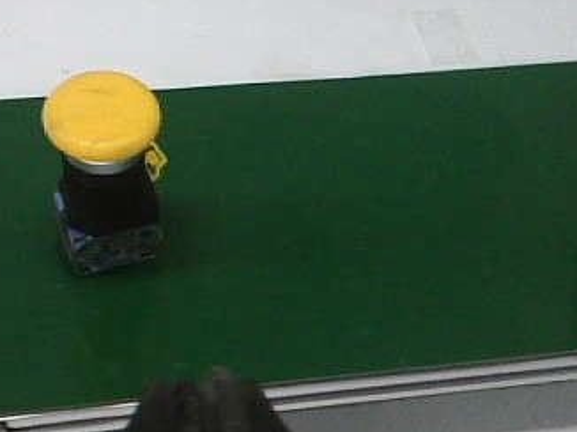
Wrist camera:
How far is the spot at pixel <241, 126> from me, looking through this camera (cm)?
37.9 cm.
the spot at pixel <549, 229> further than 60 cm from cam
No.
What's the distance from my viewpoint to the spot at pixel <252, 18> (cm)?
52.7 cm.
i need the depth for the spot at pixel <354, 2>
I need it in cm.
54.9 cm.
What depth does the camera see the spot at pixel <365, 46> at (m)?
0.526 m.
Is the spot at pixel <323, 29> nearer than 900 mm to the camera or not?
Yes.
